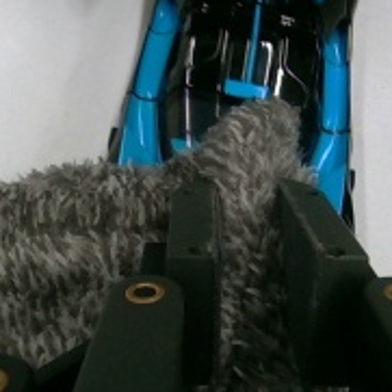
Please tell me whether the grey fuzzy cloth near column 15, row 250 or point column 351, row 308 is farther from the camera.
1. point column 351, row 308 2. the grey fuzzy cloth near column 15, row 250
2. the grey fuzzy cloth near column 15, row 250

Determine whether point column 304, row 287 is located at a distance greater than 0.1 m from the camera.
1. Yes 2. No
2. No

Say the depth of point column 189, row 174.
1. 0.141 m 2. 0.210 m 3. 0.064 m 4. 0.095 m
4. 0.095 m

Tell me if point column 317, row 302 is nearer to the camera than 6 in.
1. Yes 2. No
1. Yes

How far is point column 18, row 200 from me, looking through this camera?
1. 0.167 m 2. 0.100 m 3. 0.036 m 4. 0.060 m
2. 0.100 m

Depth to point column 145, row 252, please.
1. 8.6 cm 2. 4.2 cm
1. 8.6 cm

